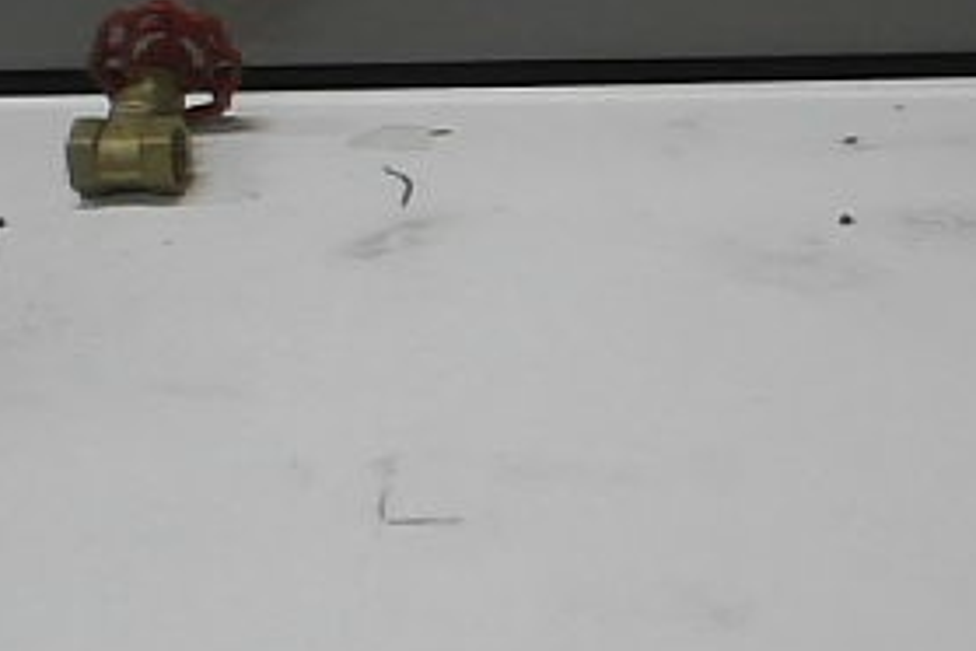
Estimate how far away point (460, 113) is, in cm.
63.6
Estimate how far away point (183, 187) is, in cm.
56.8
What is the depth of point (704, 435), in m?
0.436
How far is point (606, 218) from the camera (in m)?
0.556
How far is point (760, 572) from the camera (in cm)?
38.5
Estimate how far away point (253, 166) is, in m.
0.594
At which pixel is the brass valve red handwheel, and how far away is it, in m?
(169, 71), 0.602 m
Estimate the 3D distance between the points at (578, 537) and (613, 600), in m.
0.025
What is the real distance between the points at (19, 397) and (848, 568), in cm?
23.1
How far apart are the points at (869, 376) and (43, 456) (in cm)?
21.3
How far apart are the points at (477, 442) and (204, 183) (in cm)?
19.3
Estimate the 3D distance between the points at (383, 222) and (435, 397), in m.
0.114
